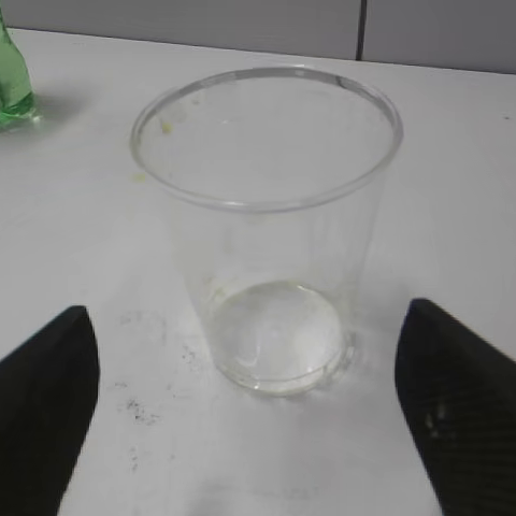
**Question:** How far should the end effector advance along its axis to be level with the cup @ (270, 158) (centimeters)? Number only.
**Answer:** 9.9

